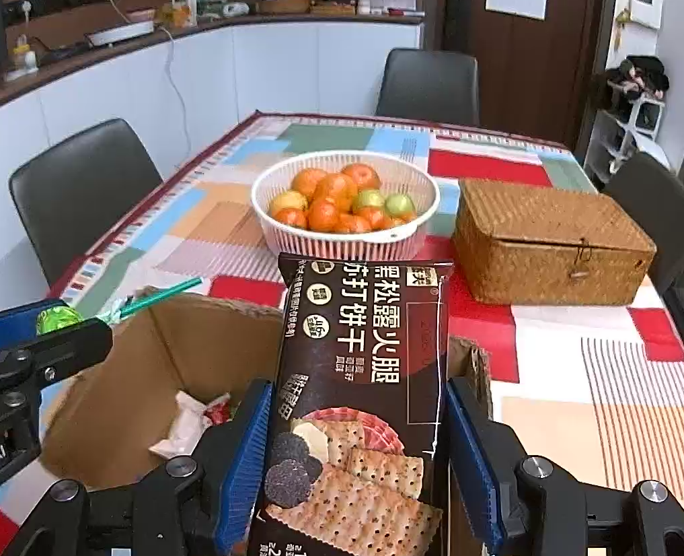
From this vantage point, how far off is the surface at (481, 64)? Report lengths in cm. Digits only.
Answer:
195.0
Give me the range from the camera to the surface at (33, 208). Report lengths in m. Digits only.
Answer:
0.652
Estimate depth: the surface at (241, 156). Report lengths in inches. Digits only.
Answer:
32.9
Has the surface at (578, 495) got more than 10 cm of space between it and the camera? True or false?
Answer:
false
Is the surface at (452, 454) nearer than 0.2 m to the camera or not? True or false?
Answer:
true
